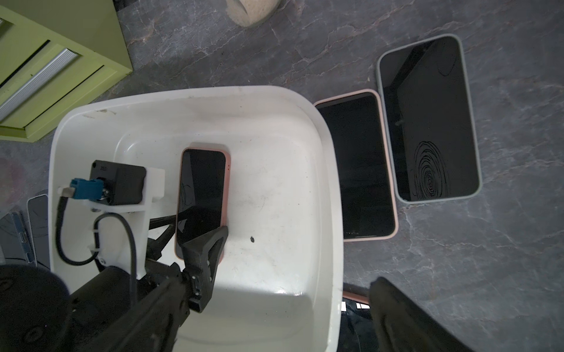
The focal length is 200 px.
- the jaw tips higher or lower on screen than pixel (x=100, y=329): higher
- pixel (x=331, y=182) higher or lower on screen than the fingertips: higher
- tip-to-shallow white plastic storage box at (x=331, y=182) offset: right by 4.3 cm / up by 1.2 cm / forward by 7.7 cm
